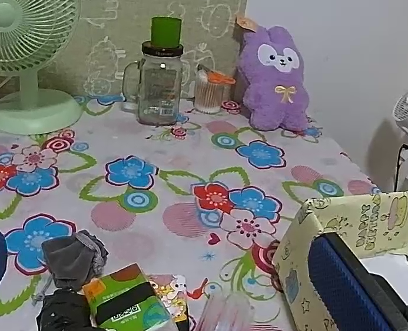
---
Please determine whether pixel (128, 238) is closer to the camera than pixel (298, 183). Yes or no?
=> Yes.
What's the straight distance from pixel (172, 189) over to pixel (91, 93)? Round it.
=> 36 centimeters.
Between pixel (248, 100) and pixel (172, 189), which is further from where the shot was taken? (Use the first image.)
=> Pixel (248, 100).
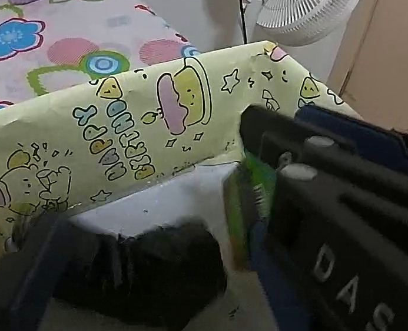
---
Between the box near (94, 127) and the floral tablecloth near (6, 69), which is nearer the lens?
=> The box.
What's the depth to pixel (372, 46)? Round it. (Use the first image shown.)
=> 80 centimeters.
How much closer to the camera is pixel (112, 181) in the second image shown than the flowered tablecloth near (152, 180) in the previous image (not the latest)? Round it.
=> 29 centimeters.
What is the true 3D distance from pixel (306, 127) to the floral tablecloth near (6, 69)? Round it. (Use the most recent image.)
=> 31 centimeters.
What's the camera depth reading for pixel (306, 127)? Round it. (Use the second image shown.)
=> 11 centimeters.
